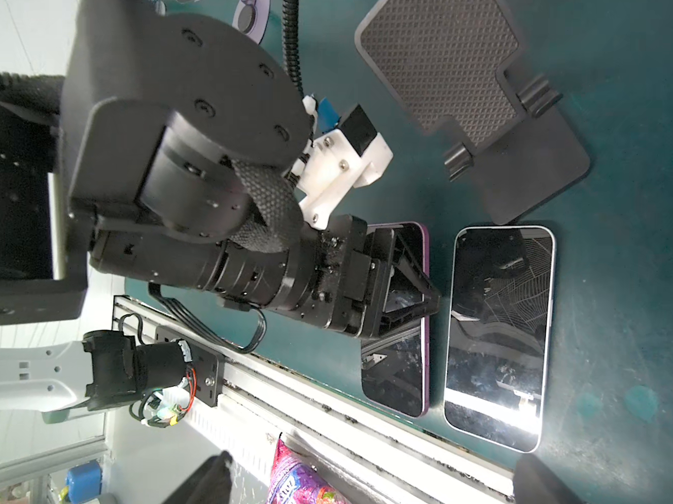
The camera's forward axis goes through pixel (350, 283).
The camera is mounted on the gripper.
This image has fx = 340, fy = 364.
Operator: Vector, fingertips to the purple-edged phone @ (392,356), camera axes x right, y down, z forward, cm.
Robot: [2.0, 1.4, 20.7]
